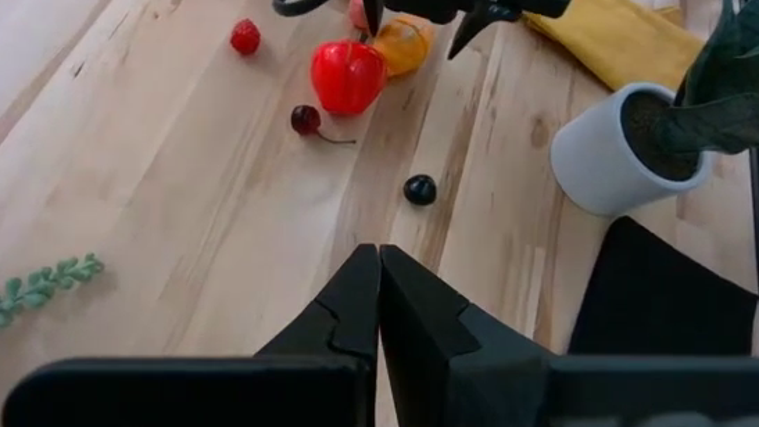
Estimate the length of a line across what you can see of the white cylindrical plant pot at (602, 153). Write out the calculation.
True size ≈ 8.7 cm
Opposite edges: (596, 106), (654, 200)
Size in the image = √((654 - 596)² + (200 - 106)²) = 110 px
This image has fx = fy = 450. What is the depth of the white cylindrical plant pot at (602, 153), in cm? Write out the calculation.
Depth = focal length × true size / size in the image = 450 × 8.7 / 110 = 35.6 cm
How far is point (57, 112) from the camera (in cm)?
30.5
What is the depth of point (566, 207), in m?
0.40
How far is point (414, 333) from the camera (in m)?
0.07
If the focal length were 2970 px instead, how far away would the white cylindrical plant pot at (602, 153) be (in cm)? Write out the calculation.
Depth = focal length × true size / size in the image = 2970 × 8.7 / 110 = 234.9 cm
